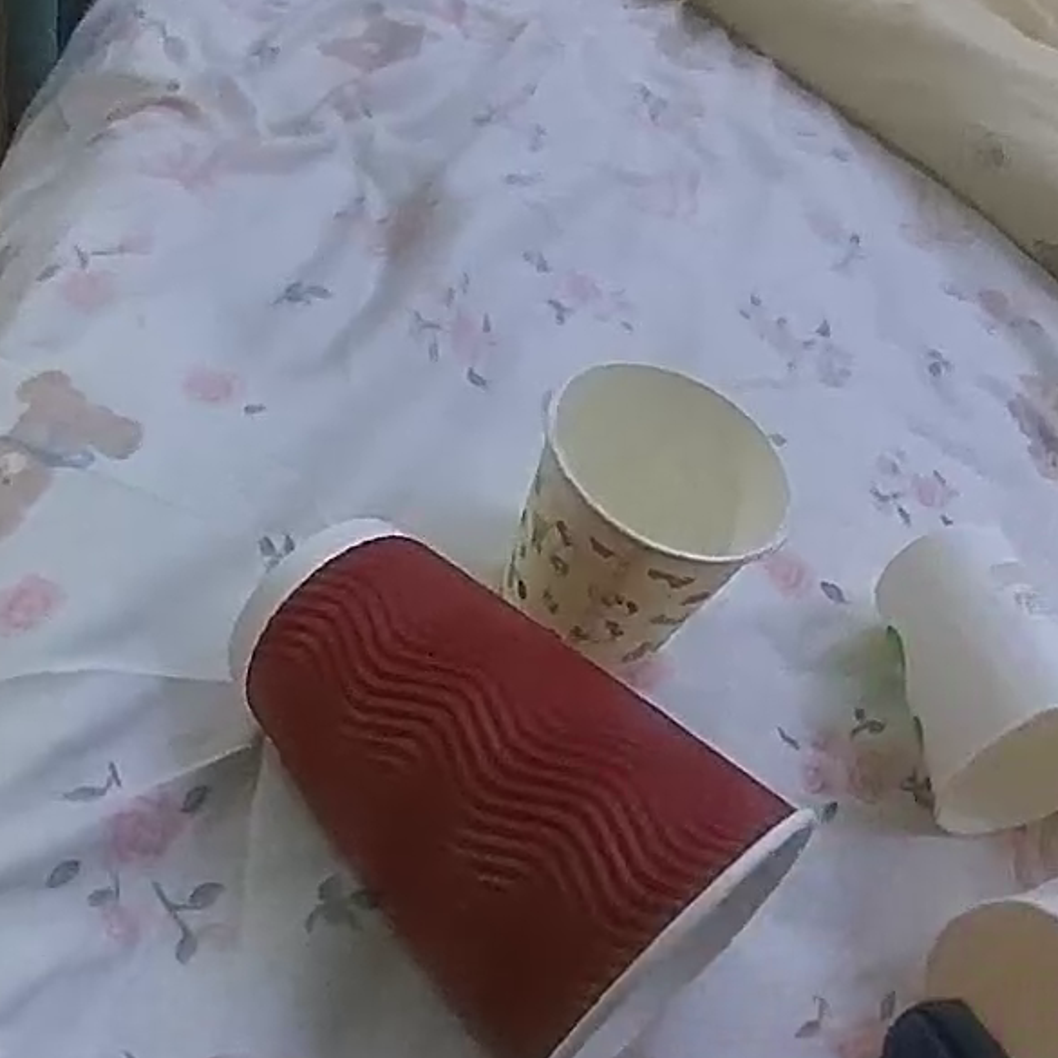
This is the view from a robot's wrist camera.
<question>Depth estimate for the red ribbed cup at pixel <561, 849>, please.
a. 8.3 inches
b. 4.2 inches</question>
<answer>a. 8.3 inches</answer>
